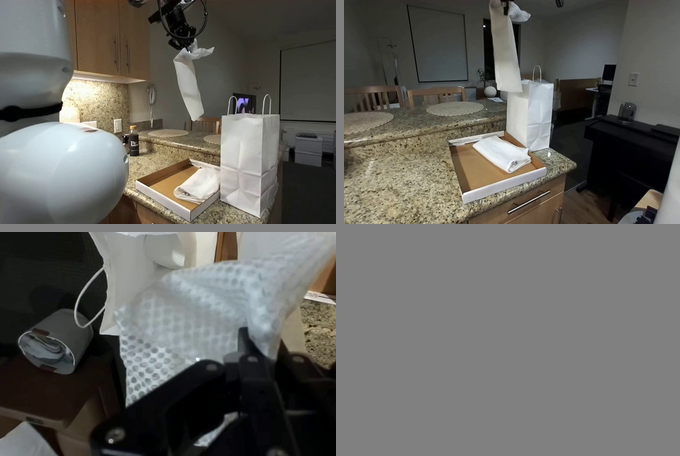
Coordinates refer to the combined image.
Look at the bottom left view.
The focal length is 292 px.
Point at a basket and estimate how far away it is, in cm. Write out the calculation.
Position in the image: (59, 336)
Edges: (31, 363), (90, 324)
Span in pixels = sqrt((90 - 31)^2 + (363 - 324)^2) = 71 px
True span ≈ 48.9 cm
Distance from the camera = focal length * true span / span in pixels = 292 * 48.9 / 71 = 201.1 cm
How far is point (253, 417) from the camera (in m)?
0.086
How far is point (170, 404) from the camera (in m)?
0.098
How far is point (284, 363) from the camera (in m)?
0.133
